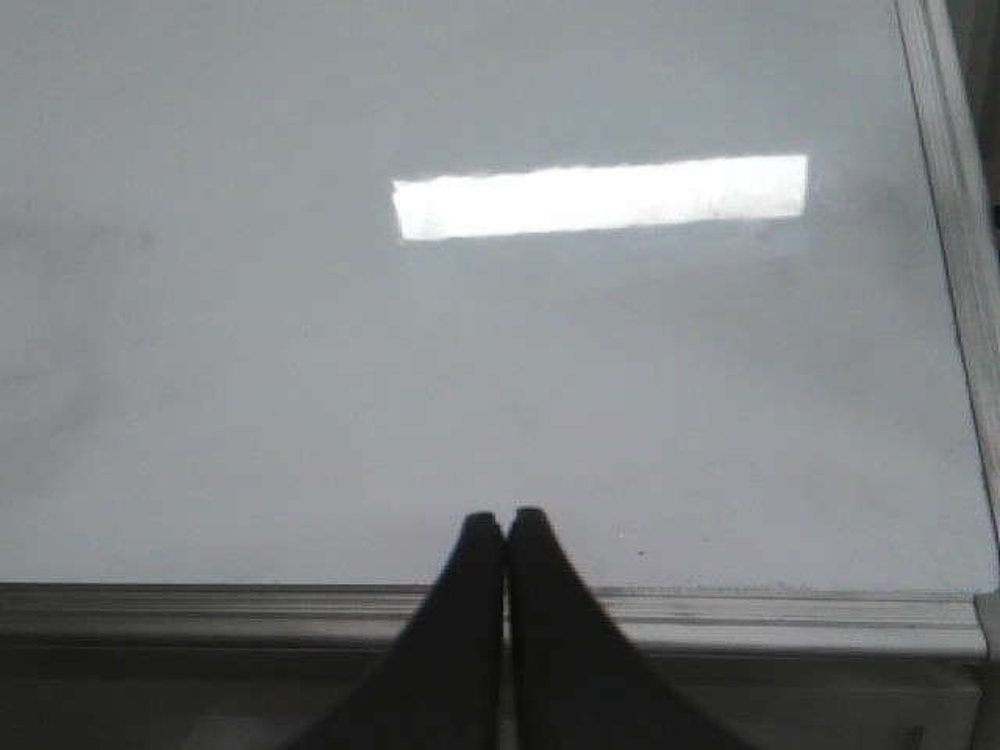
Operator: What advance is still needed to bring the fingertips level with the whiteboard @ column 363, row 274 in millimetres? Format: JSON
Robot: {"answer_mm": 196}
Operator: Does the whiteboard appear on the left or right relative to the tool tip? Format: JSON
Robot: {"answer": "left"}
